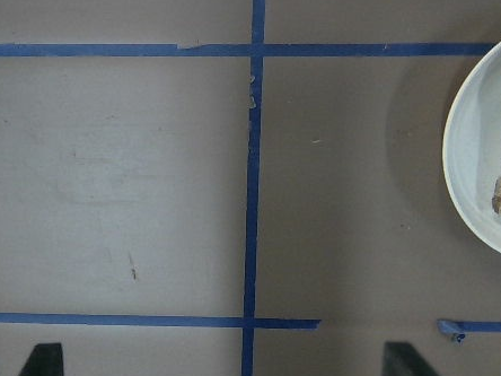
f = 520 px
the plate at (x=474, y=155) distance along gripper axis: 270 mm
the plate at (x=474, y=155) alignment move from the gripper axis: 225 mm right, 38 mm up
